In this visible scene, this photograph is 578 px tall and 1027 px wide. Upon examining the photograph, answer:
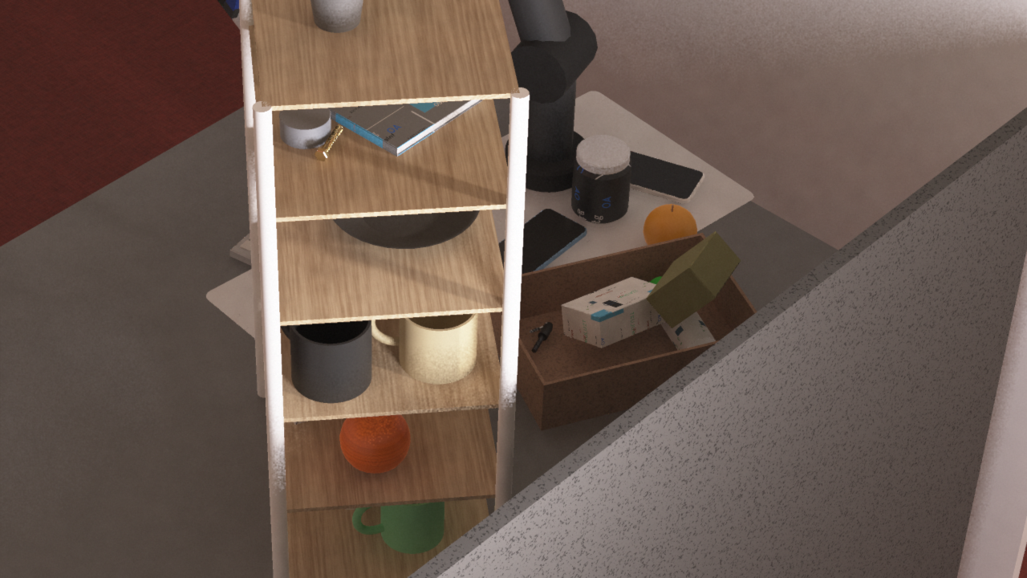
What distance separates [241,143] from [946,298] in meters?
1.031

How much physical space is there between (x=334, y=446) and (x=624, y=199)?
0.696m

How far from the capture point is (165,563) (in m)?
2.885

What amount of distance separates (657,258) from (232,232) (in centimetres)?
56.5

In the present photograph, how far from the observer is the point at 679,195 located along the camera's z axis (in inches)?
134.36

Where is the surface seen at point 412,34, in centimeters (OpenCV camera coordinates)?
(-10.0, -25.2, 250.0)

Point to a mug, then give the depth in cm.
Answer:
[330, 360], 264.9 cm

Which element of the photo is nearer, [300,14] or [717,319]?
[300,14]

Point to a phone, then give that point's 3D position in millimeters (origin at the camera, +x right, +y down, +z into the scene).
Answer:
[663,178], at (205, -150, 3440)

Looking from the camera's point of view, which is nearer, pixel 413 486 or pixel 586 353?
pixel 413 486

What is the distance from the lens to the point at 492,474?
281.0 centimetres

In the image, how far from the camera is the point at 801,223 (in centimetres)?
366.3

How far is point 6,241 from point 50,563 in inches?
70.68

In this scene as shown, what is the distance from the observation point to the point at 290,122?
8.429 ft

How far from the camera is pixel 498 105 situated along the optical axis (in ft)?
11.707

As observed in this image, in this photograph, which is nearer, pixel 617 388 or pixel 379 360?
pixel 379 360

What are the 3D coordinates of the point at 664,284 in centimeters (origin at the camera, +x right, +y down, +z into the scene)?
(18.5, -0.5, 308.9)

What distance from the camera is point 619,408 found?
3096 mm

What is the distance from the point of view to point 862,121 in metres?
3.479
